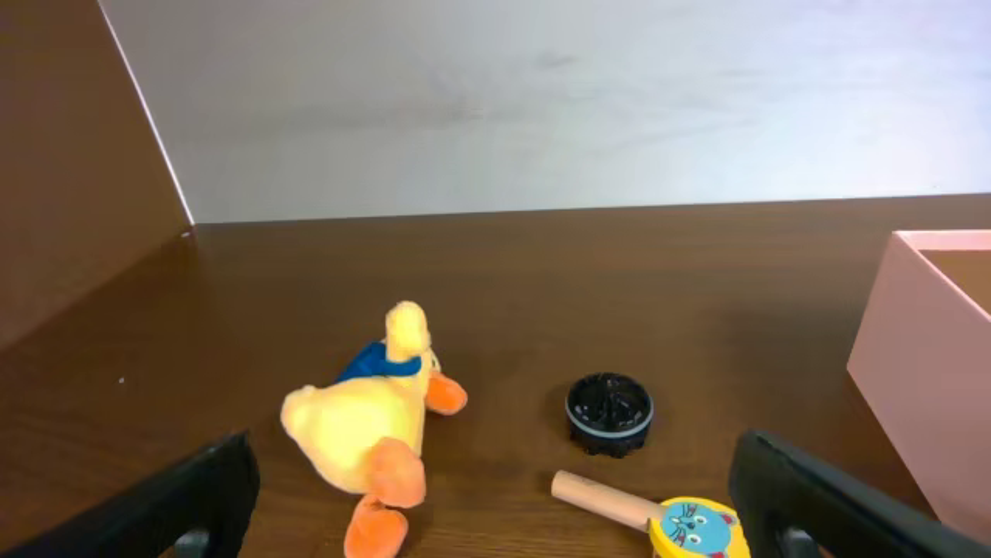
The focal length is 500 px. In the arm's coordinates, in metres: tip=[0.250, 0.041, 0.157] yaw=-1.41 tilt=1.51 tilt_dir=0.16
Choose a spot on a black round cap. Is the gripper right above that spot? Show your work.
Black round cap: at (609, 411)
Where the gripper would land: below the picture
Error right in the picture ≈ 0.055 m
Error up in the picture ≈ 0.157 m
Picture right, in the arm's axes = (cos(yaw), sin(yaw)) = (cos(-1.41), sin(-1.41)) = (0.160, -0.987)
Picture up, in the arm's axes = (-sin(yaw), cos(yaw)) = (0.987, 0.160)
Move = error right × picture right + error up × picture up = 0.055 × (0.160, -0.987) + 0.157 × (0.987, 0.160) = (0.164, -0.029) m
Goal = tip + move = (0.250, 0.041) + (0.164, -0.029) = (0.414, 0.012) m
Distance to move = √(0.164² + (-0.029)²) = 0.167 m
Lined up (within 0.02 m)? 0.167 ≥ 0.02, so no
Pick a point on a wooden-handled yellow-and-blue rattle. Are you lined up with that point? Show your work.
Wooden-handled yellow-and-blue rattle: at (658, 516)
Where the gripper would land: below the picture
Error right in the picture ≈ 0.066 m
Error up in the picture ≈ 0.089 m
Picture right, in the arm's axes = (cos(yaw), sin(yaw)) = (cos(-1.41), sin(-1.41)) = (0.160, -0.987)
Picture up, in the arm's axes = (-sin(yaw), cos(yaw)) = (0.987, 0.160)
Move = error right × picture right + error up × picture up = 0.066 × (0.160, -0.987) + 0.089 × (0.987, 0.160) = (0.098, -0.051) m
Goal = tip + move = (0.250, 0.041) + (0.098, -0.051) = (0.348, -0.010) m
Distance to move = √(0.098² + (-0.051)²) = 0.110 m
Lined up (within 0.02 m)? 0.110 ≥ 0.02, so no
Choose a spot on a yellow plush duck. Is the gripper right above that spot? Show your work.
Yellow plush duck: at (372, 427)
Where the gripper would land: below the picture
Error right in the picture ≈ -0.077 m
Error up in the picture ≈ 0.128 m
Picture right, in the arm's axes = (cos(yaw), sin(yaw)) = (cos(-1.41), sin(-1.41)) = (0.160, -0.987)
Picture up, in the arm's axes = (-sin(yaw), cos(yaw)) = (0.987, 0.160)
Move = error right × picture right + error up × picture up = -0.077 × (0.160, -0.987) + 0.128 × (0.987, 0.160) = (0.114, 0.096) m
Goal = tip + move = (0.250, 0.041) + (0.114, 0.096) = (0.364, 0.137) m
Distance to move = √(0.114² + 0.096²) = 0.149 m
Lined up (within 0.02 m)? 0.149 ≥ 0.02, so no
